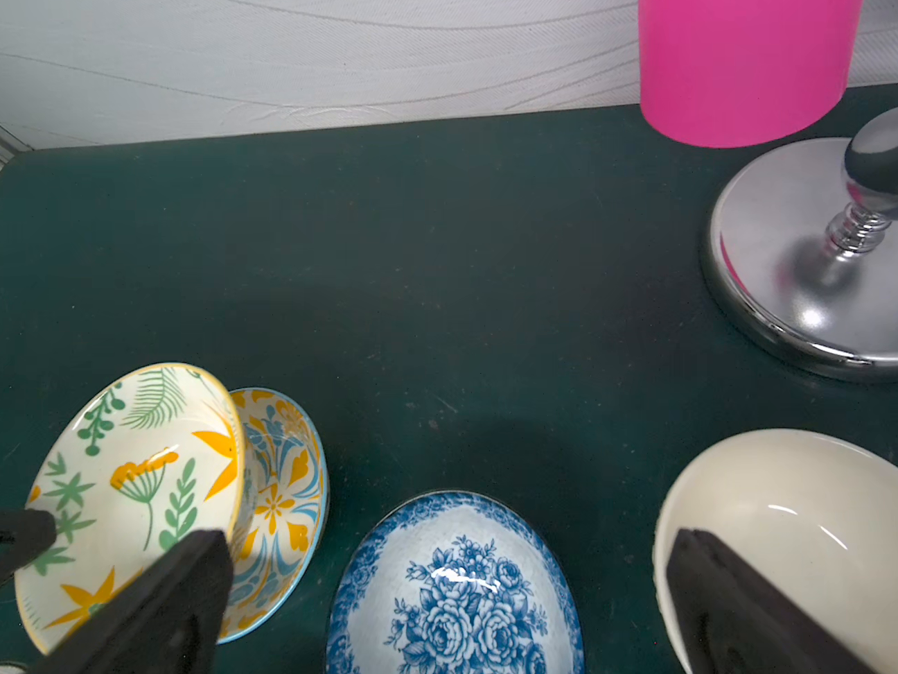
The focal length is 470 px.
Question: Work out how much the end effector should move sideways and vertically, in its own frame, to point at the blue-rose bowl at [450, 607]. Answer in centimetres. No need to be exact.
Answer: Right: 1 cm / down: 14 cm.

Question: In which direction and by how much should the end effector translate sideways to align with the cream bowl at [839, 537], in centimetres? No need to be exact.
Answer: Right: 18 cm.

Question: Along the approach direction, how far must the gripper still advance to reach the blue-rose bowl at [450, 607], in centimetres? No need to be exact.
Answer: 8 cm.

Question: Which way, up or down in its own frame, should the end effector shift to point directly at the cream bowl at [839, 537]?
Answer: Down.

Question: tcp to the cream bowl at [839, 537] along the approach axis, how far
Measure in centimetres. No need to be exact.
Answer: 8 cm.

